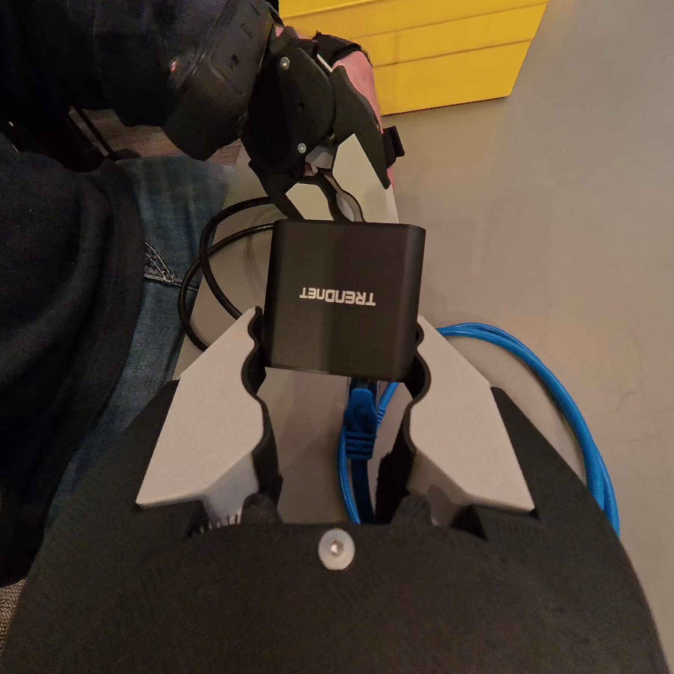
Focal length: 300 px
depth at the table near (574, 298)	22.5 centimeters
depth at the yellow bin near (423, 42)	30.9 centimeters
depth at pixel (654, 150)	28.7 centimeters
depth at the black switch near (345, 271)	9.9 centimeters
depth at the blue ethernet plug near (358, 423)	10.1 centimeters
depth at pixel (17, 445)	21.7 centimeters
